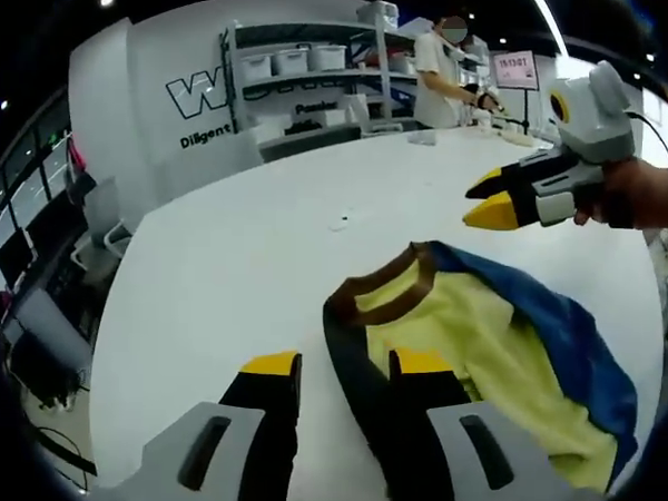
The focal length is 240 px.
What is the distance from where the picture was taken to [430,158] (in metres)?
0.64

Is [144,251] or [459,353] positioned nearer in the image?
[459,353]

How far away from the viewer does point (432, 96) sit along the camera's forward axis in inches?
44.16

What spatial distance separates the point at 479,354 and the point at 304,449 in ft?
0.49

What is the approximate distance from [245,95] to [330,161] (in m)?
1.99

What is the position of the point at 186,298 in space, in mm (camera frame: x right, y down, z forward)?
(-206, 67, 277)

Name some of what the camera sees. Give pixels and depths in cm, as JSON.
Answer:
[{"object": "big white table", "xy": [239, 259], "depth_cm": 33.5}]

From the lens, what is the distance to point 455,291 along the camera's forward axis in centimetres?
20.3

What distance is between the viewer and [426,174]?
0.53 metres

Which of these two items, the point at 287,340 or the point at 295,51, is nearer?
the point at 287,340

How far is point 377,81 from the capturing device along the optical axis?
2398 mm

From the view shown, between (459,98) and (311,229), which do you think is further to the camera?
(459,98)

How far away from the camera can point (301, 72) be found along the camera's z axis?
1.58m

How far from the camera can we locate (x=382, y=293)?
0.23m

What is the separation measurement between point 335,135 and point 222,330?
2.40 metres

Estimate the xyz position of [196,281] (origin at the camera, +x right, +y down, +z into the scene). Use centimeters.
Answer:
(-20.5, 4.6, 30.6)

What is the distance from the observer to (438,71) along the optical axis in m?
0.98

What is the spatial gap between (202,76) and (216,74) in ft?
0.50
